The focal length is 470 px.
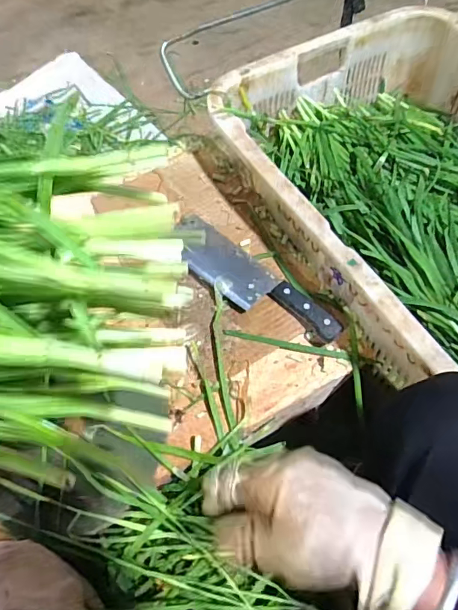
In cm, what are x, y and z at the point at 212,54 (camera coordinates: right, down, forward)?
(-4.5, -69.8, 126.8)

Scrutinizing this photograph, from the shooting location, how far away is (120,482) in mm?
505

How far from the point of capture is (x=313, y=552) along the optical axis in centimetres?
30.5

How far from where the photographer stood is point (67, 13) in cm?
135.4

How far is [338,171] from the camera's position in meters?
0.670

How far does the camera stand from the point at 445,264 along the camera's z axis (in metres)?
0.605

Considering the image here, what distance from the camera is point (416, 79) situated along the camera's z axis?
2.639ft

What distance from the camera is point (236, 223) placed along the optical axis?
657mm

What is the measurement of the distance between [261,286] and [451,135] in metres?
0.433

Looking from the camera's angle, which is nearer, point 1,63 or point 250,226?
point 250,226

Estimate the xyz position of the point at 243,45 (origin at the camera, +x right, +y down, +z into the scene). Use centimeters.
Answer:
(4.1, -73.0, 127.8)

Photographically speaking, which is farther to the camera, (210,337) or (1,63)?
(1,63)

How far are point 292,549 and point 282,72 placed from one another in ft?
2.102

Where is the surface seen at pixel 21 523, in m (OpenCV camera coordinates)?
(-0.203, 0.214, 0.485)

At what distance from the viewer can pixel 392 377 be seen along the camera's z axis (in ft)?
1.875

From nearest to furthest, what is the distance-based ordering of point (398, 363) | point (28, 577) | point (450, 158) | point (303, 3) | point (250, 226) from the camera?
1. point (28, 577)
2. point (398, 363)
3. point (250, 226)
4. point (450, 158)
5. point (303, 3)

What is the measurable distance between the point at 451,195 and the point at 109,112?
817 millimetres

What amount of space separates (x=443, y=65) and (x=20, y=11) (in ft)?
4.079

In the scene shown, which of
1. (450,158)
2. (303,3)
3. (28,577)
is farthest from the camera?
(303,3)

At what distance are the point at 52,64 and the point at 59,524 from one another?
3.703 ft

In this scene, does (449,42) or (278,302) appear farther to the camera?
(449,42)

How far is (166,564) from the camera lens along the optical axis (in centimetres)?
51.6

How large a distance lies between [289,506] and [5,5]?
1.639 metres
